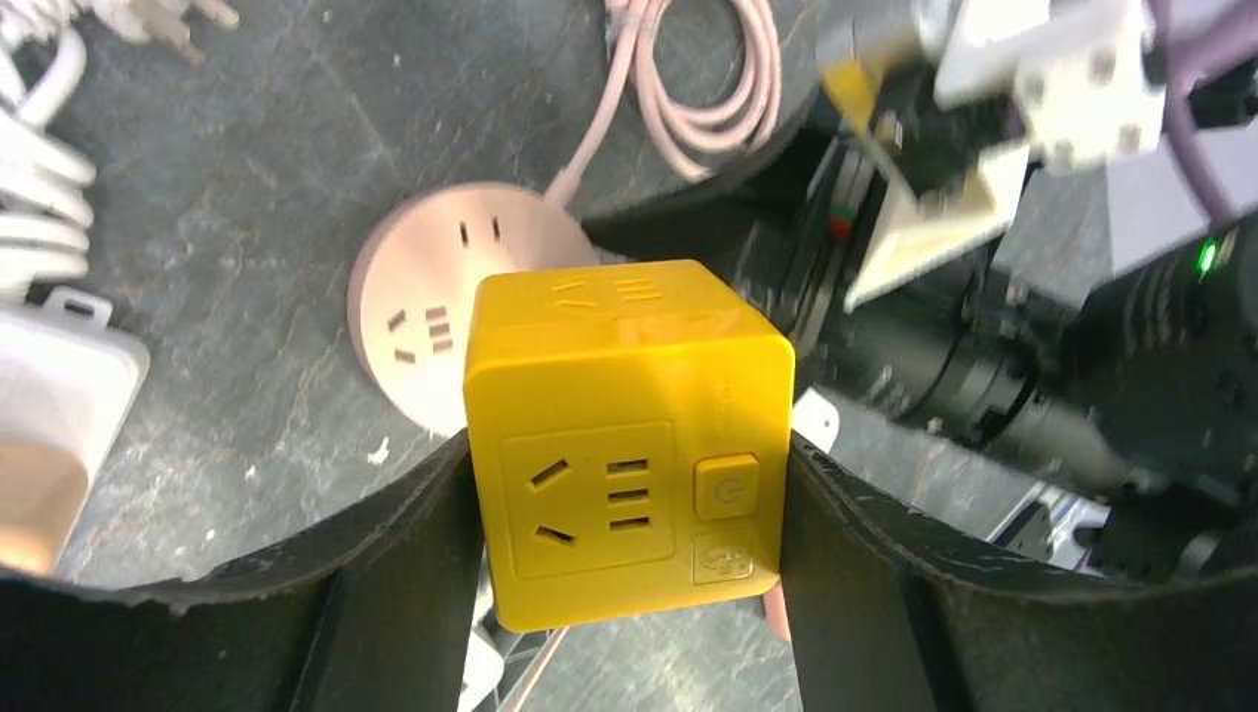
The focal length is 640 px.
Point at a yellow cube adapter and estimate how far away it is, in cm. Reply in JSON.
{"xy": [631, 370], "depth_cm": 10.8}
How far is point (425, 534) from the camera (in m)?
0.10
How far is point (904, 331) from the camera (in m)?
0.18
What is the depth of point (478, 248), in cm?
24.1
